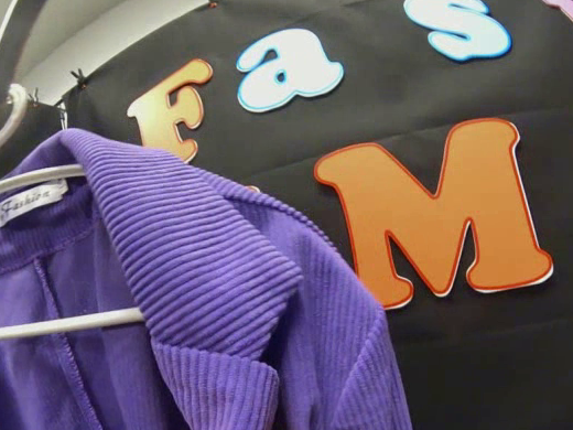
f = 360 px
How far does pixel (289, 87) lie from the point of view of this shot? Give it in cm.
Answer:
about 72.5 cm
What's the camera's distance to pixel (258, 394)? Give it in cm.
Answer:
about 11.6 cm
How far off is pixel (317, 250) from whoever took this picture? Give it in cm.
Answer:
about 16.4 cm
closer one? pixel (47, 137) / pixel (201, 53)
Answer:
pixel (201, 53)
Pixel (185, 224) is how far from the camera? Give it in cm.
Answer:
about 14.2 cm
